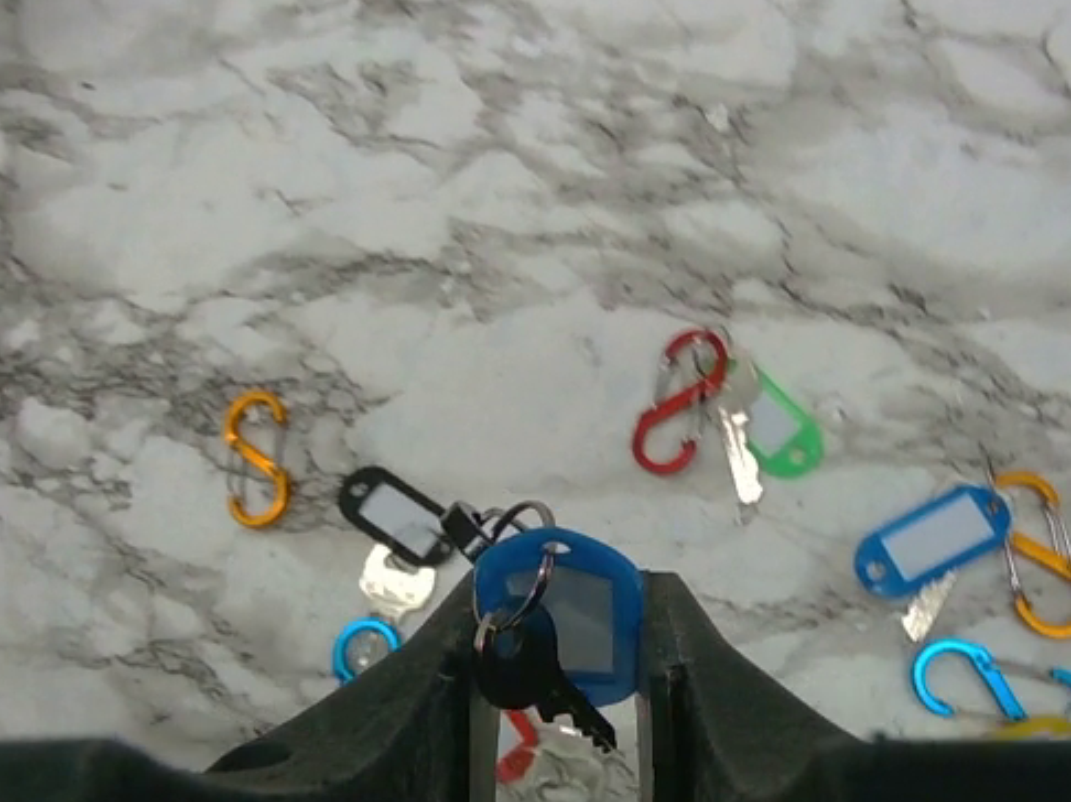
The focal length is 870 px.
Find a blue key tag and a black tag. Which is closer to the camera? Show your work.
Blue key tag: at (957, 525), depth ≈ 26.2 cm
Black tag: at (380, 503), depth ≈ 29.9 cm
Depths: 26.2 < 29.9
Answer: blue key tag
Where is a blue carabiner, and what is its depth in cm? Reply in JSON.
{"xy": [977, 653], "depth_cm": 25.3}
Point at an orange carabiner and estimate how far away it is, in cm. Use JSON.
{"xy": [263, 463], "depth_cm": 30.8}
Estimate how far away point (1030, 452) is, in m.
0.272
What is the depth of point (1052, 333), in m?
0.281
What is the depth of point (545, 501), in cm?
29.3
